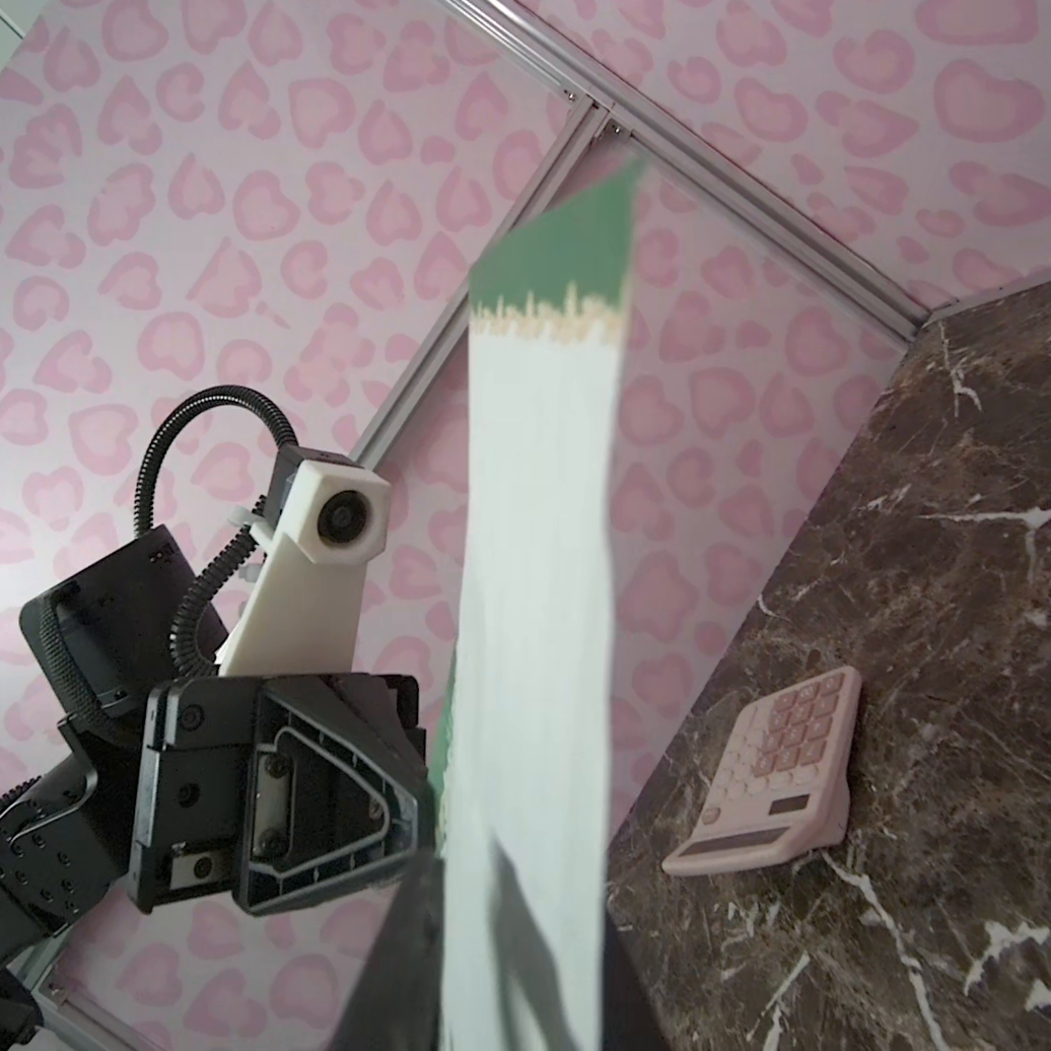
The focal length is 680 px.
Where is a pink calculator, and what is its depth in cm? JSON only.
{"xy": [776, 799], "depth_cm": 42.1}
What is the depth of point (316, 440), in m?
0.73
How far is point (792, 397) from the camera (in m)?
0.74
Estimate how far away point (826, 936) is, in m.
0.36
